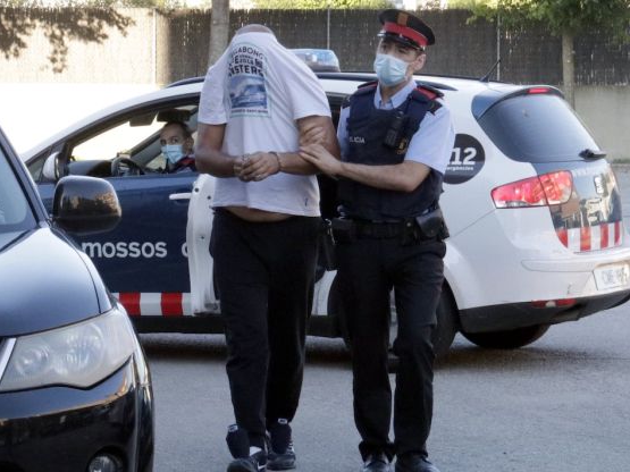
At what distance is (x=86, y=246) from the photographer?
13.8 metres

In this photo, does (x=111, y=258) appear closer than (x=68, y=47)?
Yes

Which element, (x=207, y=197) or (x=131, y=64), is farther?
(x=131, y=64)

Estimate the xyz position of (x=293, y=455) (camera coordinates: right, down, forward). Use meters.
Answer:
(-0.08, 0.86, 10.06)

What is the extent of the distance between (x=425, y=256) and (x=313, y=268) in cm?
47

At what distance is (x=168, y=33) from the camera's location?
51743 millimetres

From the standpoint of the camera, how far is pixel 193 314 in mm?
13517

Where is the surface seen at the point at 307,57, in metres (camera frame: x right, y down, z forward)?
(-0.04, -0.99, 14.22)

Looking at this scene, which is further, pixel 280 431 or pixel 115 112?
pixel 115 112

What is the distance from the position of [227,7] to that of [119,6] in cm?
512

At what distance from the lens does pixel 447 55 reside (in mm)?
51710

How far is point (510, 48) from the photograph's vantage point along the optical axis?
51.9 meters

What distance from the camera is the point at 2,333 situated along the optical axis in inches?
259

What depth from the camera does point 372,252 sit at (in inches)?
378

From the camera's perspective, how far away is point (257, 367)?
31.5 feet

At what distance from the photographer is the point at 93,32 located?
168 ft

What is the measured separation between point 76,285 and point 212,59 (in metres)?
39.7

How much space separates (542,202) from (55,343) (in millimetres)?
6760

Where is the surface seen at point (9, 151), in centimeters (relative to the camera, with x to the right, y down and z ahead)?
(-103, -28, 862)

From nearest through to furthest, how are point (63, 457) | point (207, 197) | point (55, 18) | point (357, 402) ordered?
point (63, 457) < point (357, 402) < point (207, 197) < point (55, 18)

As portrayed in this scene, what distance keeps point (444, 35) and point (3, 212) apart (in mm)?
44021

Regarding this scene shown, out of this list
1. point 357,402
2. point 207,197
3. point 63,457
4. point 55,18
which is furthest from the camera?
point 55,18

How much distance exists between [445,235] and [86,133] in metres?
5.00
